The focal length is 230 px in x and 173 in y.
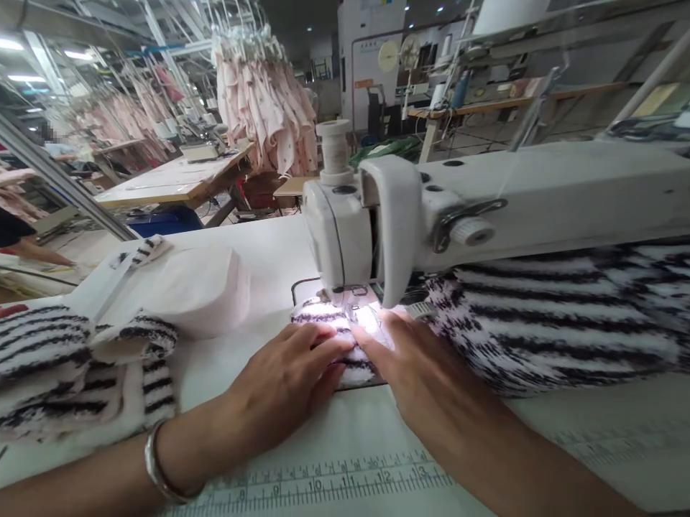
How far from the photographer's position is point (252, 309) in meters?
0.295

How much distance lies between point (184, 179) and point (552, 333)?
127.3 cm

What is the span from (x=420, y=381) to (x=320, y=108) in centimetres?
669.8

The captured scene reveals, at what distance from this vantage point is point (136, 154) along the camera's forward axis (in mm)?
3371

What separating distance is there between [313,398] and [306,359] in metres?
0.040

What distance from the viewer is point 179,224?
1076 millimetres

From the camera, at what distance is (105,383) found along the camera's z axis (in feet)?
0.580

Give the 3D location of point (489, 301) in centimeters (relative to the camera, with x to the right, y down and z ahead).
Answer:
(9.6, 3.9, 17.6)

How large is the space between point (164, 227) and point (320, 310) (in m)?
1.238

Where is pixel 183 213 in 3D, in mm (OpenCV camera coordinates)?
(-874, -326, 1071)

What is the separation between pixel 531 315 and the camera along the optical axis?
0.552ft

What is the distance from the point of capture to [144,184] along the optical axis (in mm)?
931

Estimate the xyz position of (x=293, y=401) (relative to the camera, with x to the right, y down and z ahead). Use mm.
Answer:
(-38, 140, 164)

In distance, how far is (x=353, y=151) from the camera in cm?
290.6

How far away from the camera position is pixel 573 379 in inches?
5.97

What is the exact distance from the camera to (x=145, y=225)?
102.3 cm
